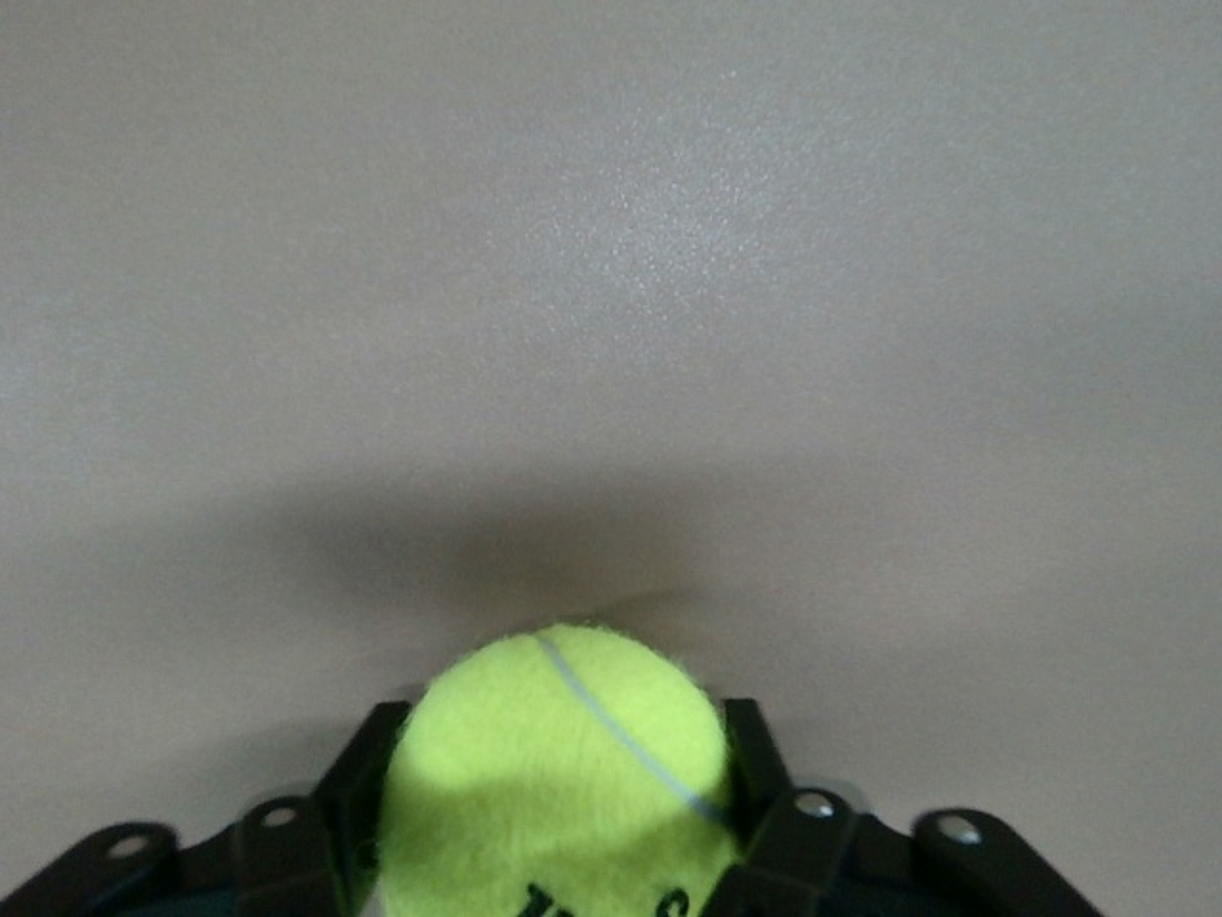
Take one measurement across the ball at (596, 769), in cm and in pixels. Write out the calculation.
Physical size ≈ 6.0 cm
Edges: (386, 769), (728, 769)
Size in pixels = 728 - 386 = 342 px
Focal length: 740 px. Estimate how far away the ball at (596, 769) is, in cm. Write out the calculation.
Depth = focal length · physical size / size in pixels = 740 · 6.0 / 342 = 13.0 cm
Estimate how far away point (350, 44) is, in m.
0.148
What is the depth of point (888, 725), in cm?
16.8
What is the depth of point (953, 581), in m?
0.165
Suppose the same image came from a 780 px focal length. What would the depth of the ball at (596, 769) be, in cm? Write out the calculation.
Depth = focal length · physical size / size in pixels = 780 · 6.0 / 342 = 13.7 cm
